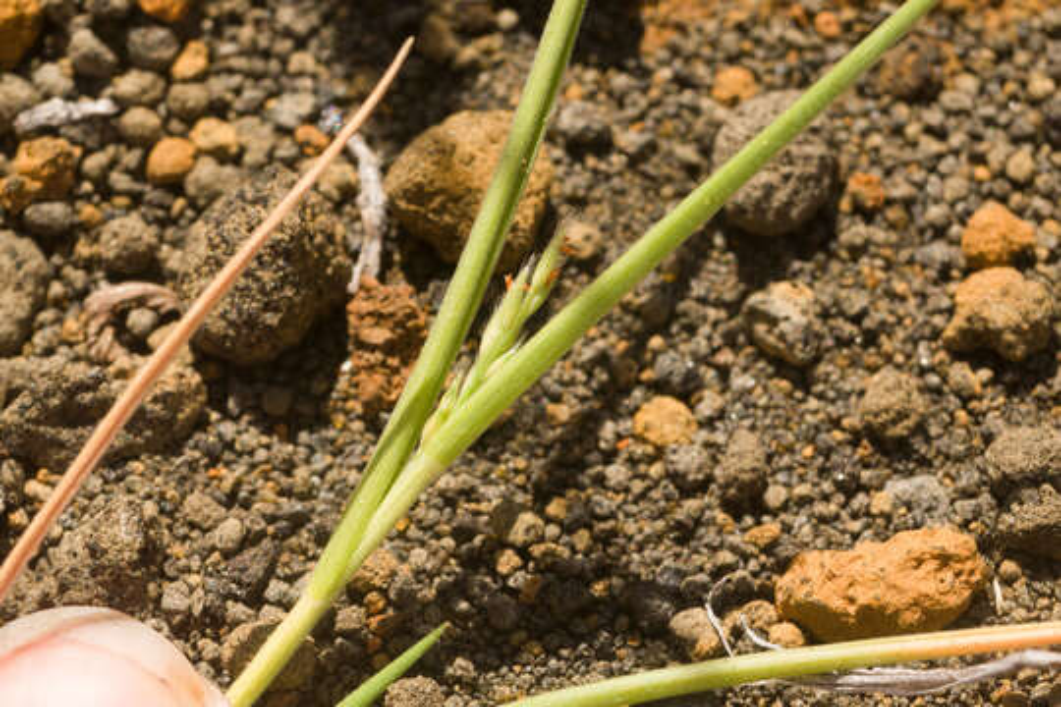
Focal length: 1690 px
Q1. If I'm looking through this camera, how far away is the rock with rough texture at pixel (883,586)? Roughly is fine. Don't use digits.
A1. One hundred four millimetres.

Q2. How far is the pale plant fragment at pixel (368,213) away from the light gray pebble at pixel (784,323)? Roughly is fine. Don't use digits.
A2. Twenty-eight millimetres.

